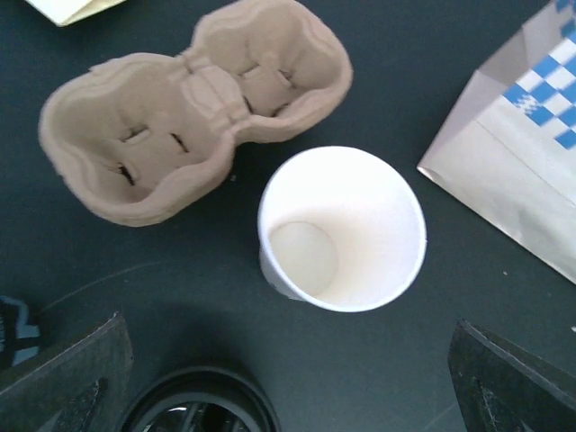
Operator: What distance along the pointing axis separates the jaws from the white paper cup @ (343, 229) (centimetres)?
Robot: Roughly 16.1 centimetres ahead of the tips.
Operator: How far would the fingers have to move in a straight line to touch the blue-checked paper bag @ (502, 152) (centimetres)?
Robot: I estimate 24.9 centimetres.
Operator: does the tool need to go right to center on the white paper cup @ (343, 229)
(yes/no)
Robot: Yes
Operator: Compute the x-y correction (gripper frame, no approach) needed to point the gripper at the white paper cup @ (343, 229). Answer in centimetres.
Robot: Shift 3.7 centimetres right and 4.9 centimetres down.
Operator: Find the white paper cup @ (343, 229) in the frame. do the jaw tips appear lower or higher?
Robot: In the frame, the jaw tips appear lower than the white paper cup @ (343, 229).
